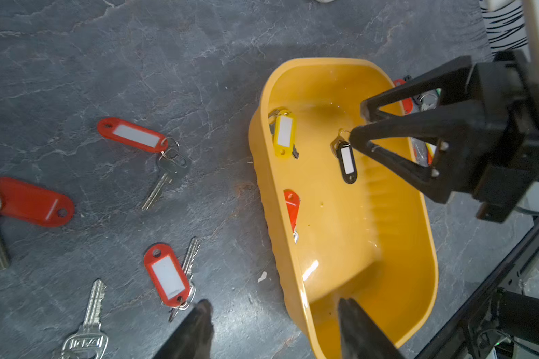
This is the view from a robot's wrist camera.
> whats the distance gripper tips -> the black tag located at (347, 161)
212 mm
